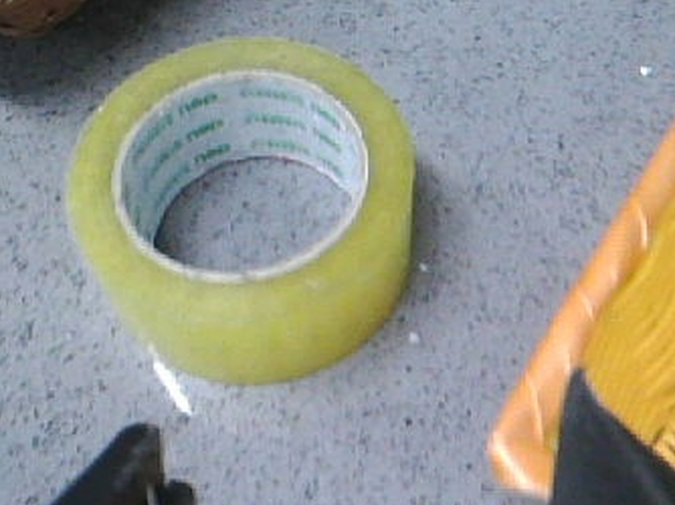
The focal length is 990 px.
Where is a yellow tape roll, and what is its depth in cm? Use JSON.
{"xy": [215, 104], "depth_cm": 34.7}
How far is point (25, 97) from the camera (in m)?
0.396
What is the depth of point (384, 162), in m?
0.316
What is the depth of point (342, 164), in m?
0.354
